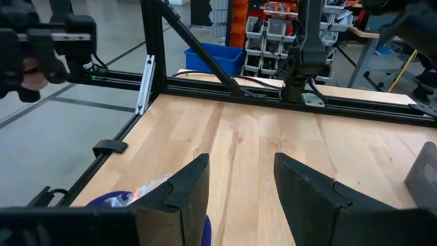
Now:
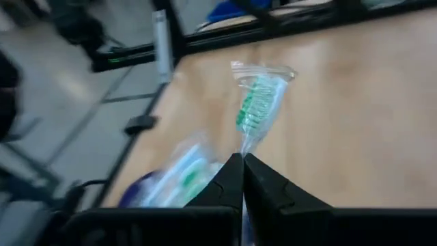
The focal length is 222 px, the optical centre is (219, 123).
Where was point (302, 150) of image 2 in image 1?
[236, 198]
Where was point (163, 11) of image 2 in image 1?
[152, 56]
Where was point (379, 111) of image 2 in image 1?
hidden
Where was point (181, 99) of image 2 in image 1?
[151, 133]
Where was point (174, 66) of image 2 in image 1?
[150, 101]
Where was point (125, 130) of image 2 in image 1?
[93, 149]
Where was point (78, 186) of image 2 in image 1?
[48, 192]
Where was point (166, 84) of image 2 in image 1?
[140, 115]
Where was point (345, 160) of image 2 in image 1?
[262, 212]
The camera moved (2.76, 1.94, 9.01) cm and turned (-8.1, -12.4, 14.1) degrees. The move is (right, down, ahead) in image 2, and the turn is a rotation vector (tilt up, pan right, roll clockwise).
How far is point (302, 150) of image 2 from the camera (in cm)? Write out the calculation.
In image 1: (236, 198)
Lens distortion: small
Without the rotation = (236, 198) rotated by (8.1, 12.4, -14.1) degrees = (299, 155)
Parallax in y = 155 − 150 = 5 px, too small to triangulate
Depth by eye ≈ 24.9 cm
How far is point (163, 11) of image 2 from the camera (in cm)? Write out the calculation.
In image 1: (152, 56)
Lens distortion: small
Without the rotation = (152, 56) rotated by (8.1, 12.4, -14.1) degrees = (182, 37)
Parallax in y = 37 − 11 = 26 px
Pixels from centre = 37 − 123 = -86 px
Depth = (focal length × move down − pixels from centre × move ahead) ÷ parallax = (222 × 1.94 − (-86) × 9.01) ÷ 26 = (430.68 − (-774.86)) ÷ 26 = 1205.54 ÷ 26 = 46.4 cm
